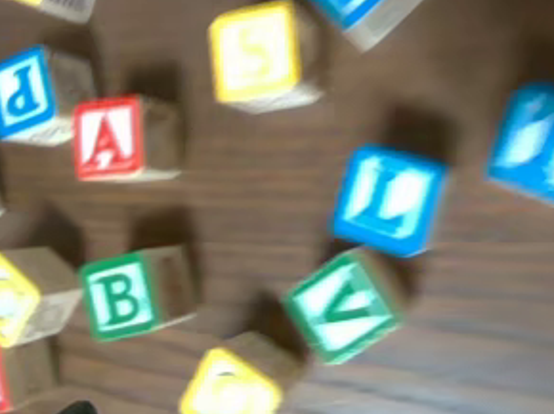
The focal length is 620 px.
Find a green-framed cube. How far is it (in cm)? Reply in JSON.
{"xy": [344, 306], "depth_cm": 20.9}
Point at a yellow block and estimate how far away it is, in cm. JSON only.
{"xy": [230, 401], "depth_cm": 22.2}
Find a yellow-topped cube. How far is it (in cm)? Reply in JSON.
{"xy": [21, 298], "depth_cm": 24.8}
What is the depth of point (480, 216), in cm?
22.5
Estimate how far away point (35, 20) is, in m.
0.281
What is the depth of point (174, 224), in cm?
26.1
